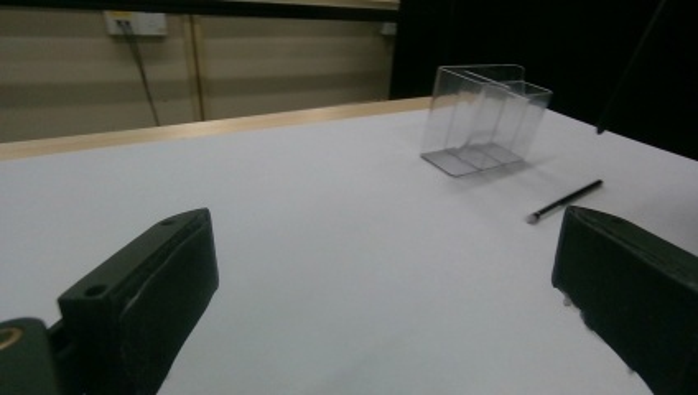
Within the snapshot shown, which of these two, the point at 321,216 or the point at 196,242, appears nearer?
the point at 196,242

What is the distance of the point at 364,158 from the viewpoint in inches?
15.49

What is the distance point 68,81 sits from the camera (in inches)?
45.38

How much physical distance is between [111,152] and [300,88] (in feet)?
4.57

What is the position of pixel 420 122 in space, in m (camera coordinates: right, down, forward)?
(0.101, -0.107, 0.509)

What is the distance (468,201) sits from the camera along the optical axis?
13.40 inches

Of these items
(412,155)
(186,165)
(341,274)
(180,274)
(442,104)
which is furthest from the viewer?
(412,155)

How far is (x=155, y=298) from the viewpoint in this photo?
65 mm

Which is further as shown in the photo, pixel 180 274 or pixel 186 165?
pixel 186 165

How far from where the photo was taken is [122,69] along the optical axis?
4.017ft

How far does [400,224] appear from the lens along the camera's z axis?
11.66 inches

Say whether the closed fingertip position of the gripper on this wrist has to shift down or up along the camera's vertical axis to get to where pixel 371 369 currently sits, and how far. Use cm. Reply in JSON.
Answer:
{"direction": "down", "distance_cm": 8.2}

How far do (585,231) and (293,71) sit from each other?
1650 millimetres

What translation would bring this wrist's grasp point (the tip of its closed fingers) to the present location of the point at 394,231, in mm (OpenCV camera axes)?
(26, 19, 175)

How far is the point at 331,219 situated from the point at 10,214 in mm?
233

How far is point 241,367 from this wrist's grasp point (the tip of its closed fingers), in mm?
120

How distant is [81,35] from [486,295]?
55.41 inches

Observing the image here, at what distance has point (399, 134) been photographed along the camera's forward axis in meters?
0.46

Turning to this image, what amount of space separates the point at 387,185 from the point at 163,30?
1261mm

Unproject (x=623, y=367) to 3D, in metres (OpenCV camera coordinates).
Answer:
(0.156, 0.097, 0.202)

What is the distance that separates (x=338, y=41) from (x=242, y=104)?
0.53 meters

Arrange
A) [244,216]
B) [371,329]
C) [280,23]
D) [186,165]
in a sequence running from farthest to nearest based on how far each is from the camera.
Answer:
[280,23] > [186,165] > [244,216] > [371,329]

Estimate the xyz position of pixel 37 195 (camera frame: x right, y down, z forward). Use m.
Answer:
(-0.245, -0.002, 0.278)

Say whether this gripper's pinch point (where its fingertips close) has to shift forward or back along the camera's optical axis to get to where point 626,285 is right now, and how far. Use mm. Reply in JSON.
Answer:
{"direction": "back", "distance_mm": 42}

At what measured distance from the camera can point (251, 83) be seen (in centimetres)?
152.6

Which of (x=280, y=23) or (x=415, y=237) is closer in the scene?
(x=415, y=237)

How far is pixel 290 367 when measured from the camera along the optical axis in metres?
0.18
